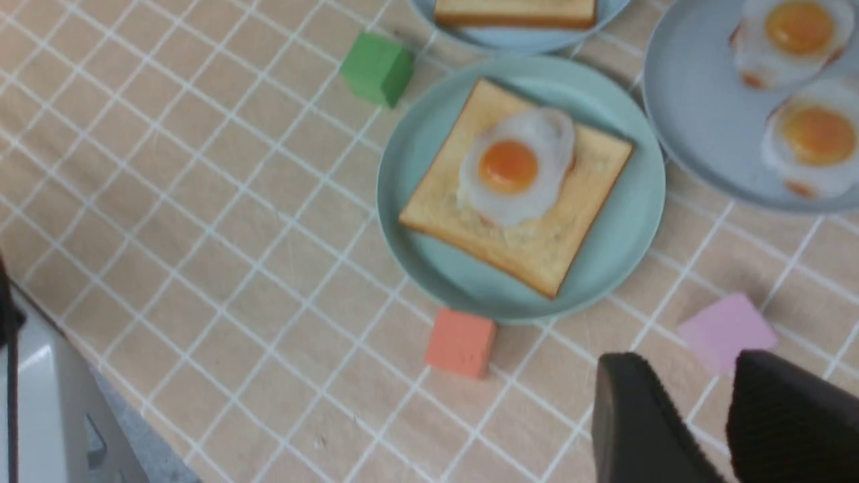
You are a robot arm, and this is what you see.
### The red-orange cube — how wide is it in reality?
4 centimetres.

